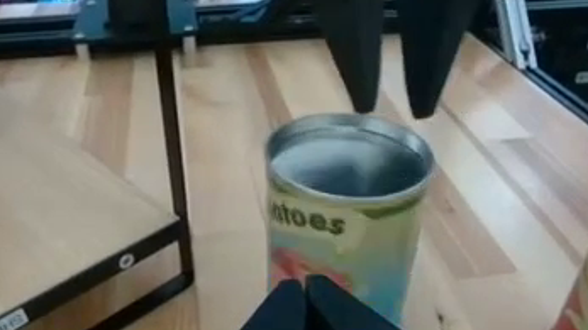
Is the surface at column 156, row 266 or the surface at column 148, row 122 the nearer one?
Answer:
From the camera's viewpoint, the closer of the surface at column 156, row 266 and the surface at column 148, row 122 is the surface at column 156, row 266.
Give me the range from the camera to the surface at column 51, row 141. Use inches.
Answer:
The surface at column 51, row 141 has a depth from the camera of 12.7 in.
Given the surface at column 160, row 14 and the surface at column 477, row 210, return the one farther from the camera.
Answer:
Of the two, the surface at column 160, row 14 and the surface at column 477, row 210, the farther is the surface at column 477, row 210.
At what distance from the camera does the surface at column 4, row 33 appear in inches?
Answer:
The distance from the camera to the surface at column 4, row 33 is 22.0 in.
